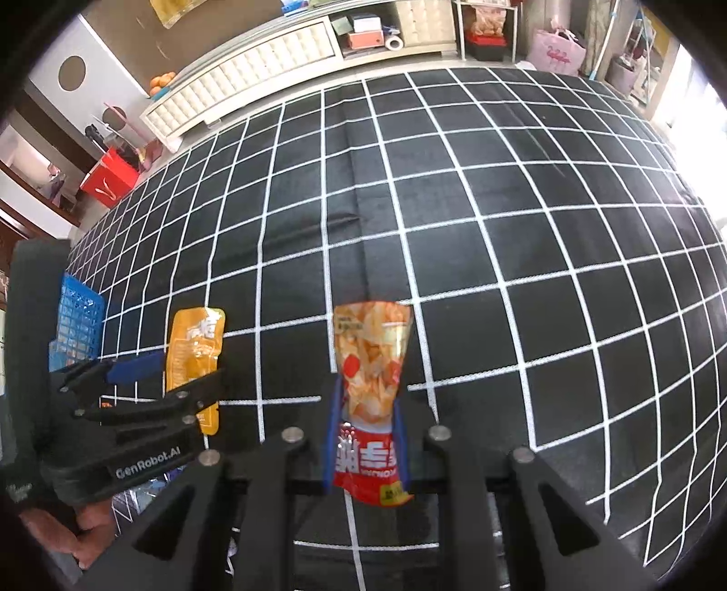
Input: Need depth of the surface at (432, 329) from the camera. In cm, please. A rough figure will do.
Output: 15 cm
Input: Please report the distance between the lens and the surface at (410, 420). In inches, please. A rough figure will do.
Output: 3 in
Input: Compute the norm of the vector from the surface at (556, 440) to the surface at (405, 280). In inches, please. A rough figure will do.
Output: 5 in
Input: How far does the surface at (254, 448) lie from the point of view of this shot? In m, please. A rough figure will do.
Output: 0.15 m
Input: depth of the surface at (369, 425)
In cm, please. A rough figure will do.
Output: 10 cm
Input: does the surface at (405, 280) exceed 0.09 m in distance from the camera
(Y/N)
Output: Y
